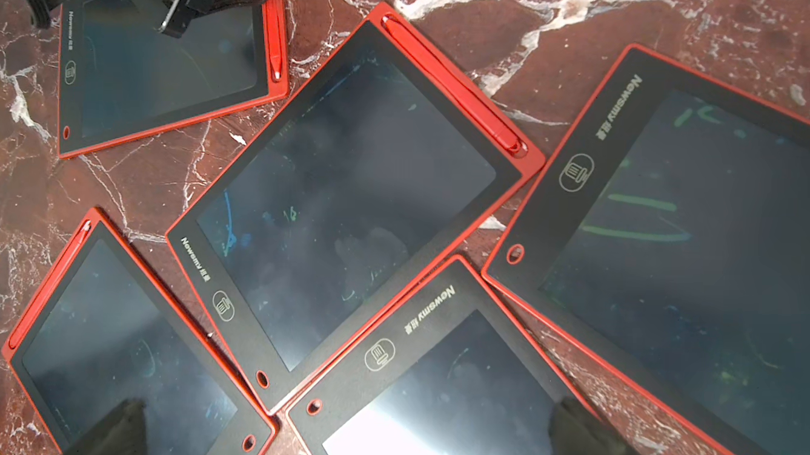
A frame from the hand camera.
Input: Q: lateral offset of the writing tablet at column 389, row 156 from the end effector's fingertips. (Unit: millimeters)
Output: From here, 26 mm right.
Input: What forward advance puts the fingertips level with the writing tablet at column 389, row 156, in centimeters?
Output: That'd be 17.6 cm.
